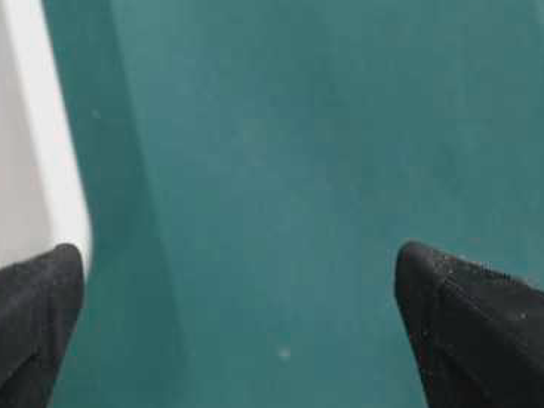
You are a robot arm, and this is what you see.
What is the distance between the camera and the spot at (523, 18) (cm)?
28.5 cm
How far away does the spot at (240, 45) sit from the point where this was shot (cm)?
29.1 cm
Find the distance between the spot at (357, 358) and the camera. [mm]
275 mm
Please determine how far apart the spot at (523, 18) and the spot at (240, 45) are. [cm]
8.4 cm
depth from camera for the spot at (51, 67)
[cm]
25.2 cm
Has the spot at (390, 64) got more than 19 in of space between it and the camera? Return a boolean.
false
